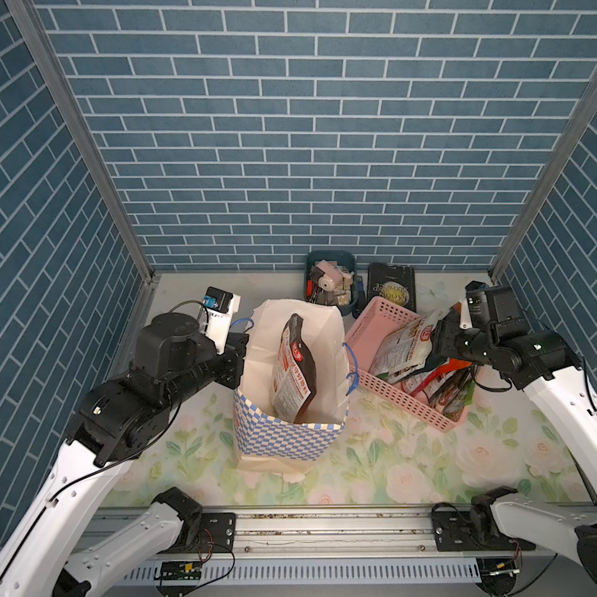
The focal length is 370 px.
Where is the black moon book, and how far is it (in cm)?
(377, 274), 122.2 cm
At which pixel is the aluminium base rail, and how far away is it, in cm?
(374, 546), 74.3 cm
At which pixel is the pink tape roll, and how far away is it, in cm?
(332, 279), 111.7 cm
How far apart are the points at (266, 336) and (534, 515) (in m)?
0.596
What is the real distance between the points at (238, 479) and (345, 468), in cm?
24.2
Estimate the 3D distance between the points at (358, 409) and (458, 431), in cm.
24.5
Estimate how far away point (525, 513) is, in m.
0.582
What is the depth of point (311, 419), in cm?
84.3
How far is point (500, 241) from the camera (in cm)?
118.9
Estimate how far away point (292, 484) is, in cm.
81.6
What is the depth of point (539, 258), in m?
1.057
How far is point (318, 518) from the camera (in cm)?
78.4
